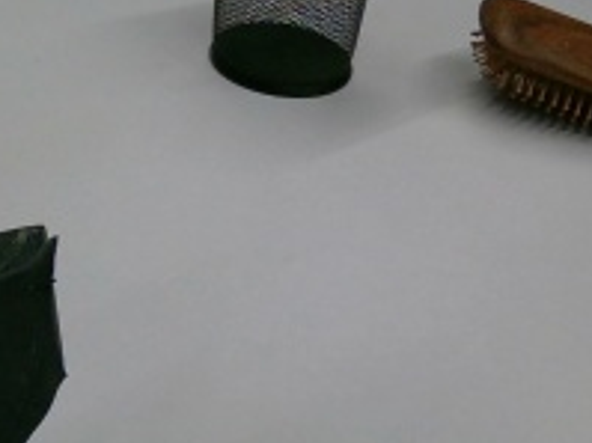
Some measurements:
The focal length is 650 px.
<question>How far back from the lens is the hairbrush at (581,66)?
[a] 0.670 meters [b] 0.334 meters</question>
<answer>[b]</answer>
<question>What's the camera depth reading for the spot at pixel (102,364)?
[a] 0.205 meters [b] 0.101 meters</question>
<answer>[a]</answer>
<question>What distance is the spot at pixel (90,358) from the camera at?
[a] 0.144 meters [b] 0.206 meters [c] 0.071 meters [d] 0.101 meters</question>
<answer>[b]</answer>
